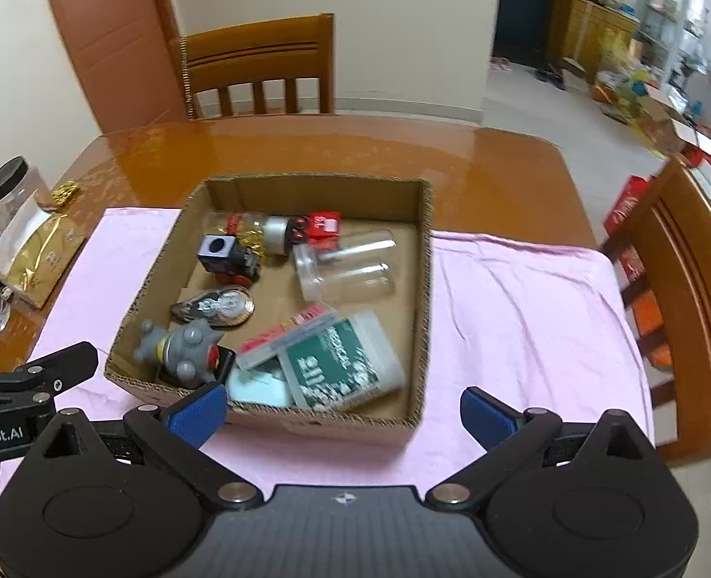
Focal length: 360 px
Of the point at (x=154, y=568) and the point at (x=571, y=35), is the latter farther from the camera?
[1] Yes
[2] No
[1] Yes
Of the point at (x=412, y=231) and the point at (x=169, y=146), which sits deeper in the scene?
[1] the point at (x=412, y=231)
[2] the point at (x=169, y=146)
[2] the point at (x=169, y=146)
What's the camera depth reading for the point at (x=254, y=469)?
[1] 27 cm
[2] 50 cm
[3] 15 cm
[1] 27 cm
